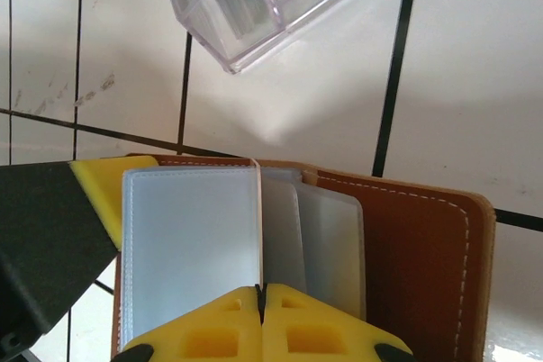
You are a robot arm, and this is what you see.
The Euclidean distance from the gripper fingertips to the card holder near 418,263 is 52 mm.
